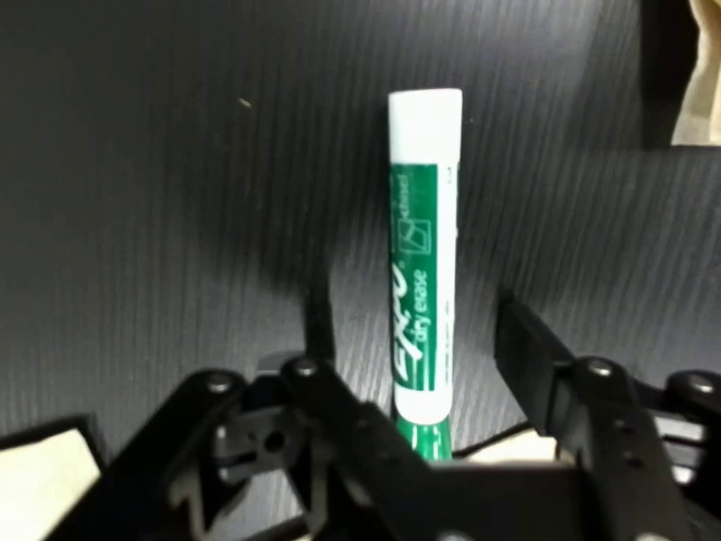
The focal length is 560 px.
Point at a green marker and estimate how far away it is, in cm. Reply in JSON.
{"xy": [425, 109], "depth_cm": 13.8}
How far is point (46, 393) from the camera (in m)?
0.180
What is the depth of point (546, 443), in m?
0.177
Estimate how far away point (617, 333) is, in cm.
16.7
